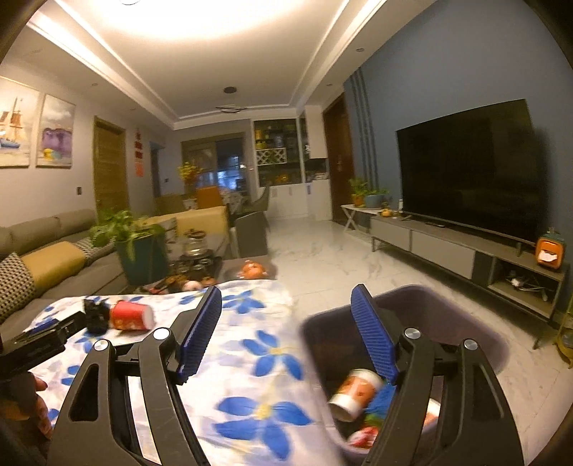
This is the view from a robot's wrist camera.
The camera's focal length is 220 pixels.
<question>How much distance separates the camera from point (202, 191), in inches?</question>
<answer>118.6</answer>
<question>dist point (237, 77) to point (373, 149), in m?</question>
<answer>2.382</answer>
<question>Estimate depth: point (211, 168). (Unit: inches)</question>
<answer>184.2</answer>
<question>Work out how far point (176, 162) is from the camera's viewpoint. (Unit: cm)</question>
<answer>449.8</answer>
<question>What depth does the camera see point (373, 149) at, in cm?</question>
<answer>258.3</answer>
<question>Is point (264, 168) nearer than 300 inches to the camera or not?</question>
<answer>yes</answer>
